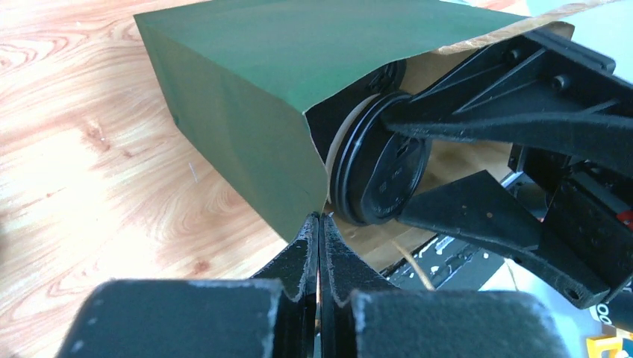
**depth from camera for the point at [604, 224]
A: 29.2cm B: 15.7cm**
B

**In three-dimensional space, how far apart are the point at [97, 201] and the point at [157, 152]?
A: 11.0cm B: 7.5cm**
B

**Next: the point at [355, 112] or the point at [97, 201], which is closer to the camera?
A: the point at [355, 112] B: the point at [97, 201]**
A

